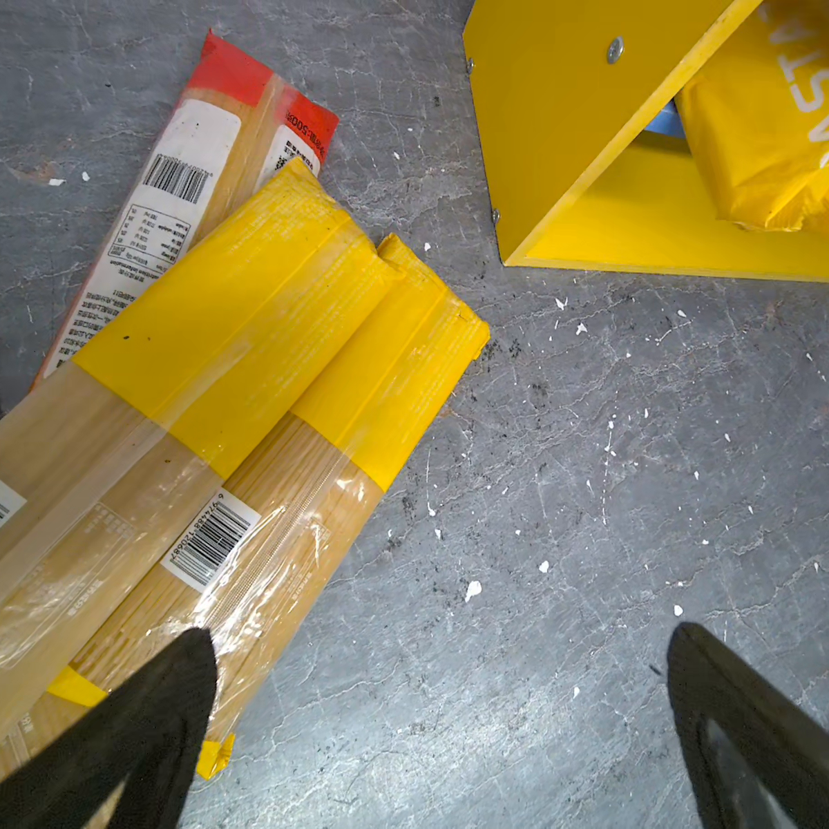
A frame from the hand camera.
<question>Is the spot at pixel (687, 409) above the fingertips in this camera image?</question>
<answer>Yes.</answer>
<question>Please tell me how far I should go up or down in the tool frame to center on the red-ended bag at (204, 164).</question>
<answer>Up 7.8cm.</answer>
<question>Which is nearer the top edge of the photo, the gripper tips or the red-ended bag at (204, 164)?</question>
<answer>The red-ended bag at (204, 164).</answer>
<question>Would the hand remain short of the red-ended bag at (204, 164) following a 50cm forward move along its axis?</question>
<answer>No.</answer>
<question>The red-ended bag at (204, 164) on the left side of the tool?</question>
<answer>Yes.</answer>
